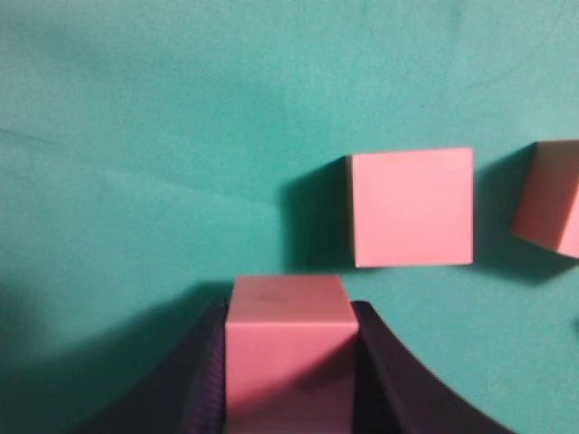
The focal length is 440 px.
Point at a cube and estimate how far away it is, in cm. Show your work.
Position in the image: (290, 325)
Edges: (226, 354), (354, 354)
Apparent size = 354 − 226 = 128 px
Real size ≈ 2.8 cm
Depth = focal length × real size / apparent size = 440 × 2.8 / 128 = 9.6 cm
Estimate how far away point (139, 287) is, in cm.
15.2
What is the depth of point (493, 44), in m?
0.137
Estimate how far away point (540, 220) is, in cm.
12.6
